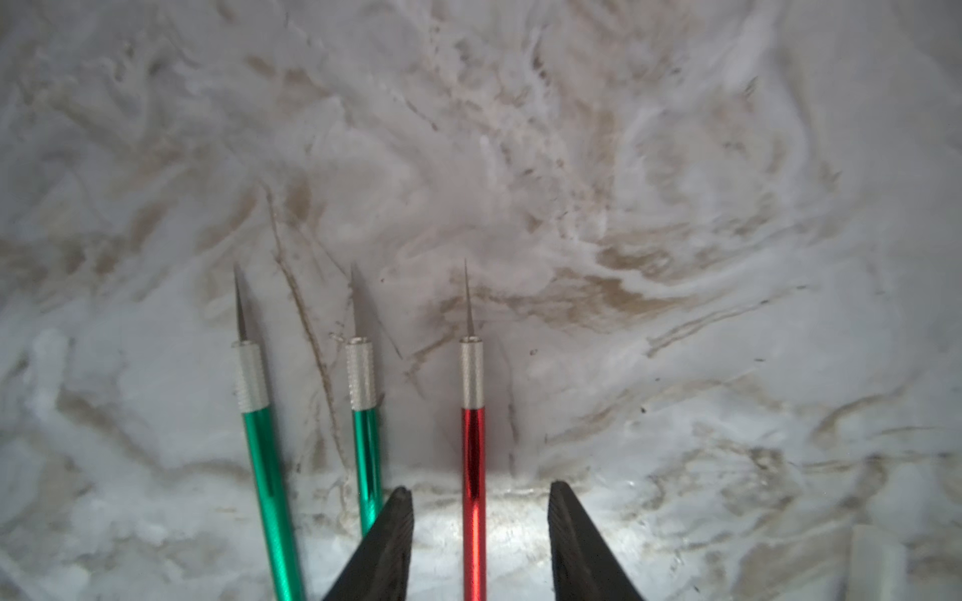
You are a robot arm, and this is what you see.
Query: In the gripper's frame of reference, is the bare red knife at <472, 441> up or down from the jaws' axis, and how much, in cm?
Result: up: 0.4 cm
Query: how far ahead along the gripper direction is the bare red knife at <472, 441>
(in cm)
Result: 1.8 cm
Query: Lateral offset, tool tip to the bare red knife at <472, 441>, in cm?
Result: left: 0.1 cm
